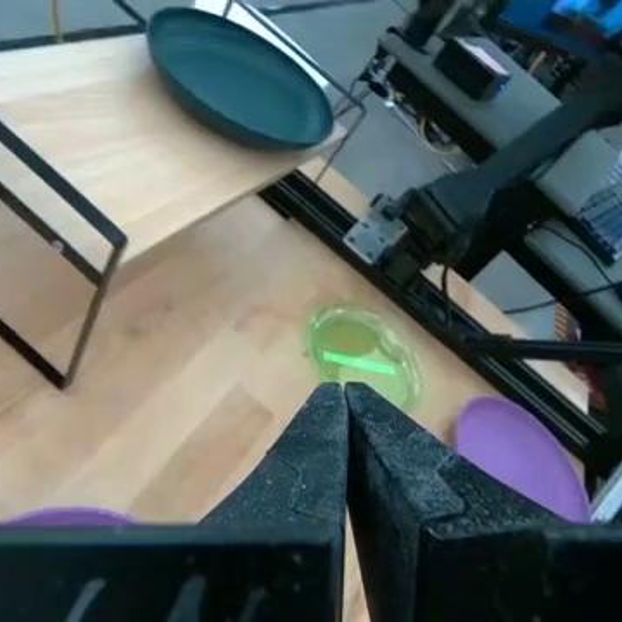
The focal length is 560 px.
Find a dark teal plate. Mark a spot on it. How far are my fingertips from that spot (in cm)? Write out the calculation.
Where the fingertips would meet: at (348, 414), depth ~ 11.0 cm
Dark teal plate: at (235, 83), depth ~ 52.9 cm
Forward = object depth - fingertip depth = 52.9 - 11.0 = 41.9 cm
Right of the fingertips ~ -6.8 cm
Down from the fingertips ~ -24.0 cm
Straight-line distance = sqrt(forward**2 + right**2 + down**2) = sqrt(41.9**2 + (-6.8)**2 + (-24.0)**2) = 48.8 cm
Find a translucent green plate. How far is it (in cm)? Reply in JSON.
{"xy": [358, 351], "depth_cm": 64.3}
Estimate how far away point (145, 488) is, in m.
0.423
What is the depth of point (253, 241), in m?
0.669
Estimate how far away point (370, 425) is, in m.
0.085
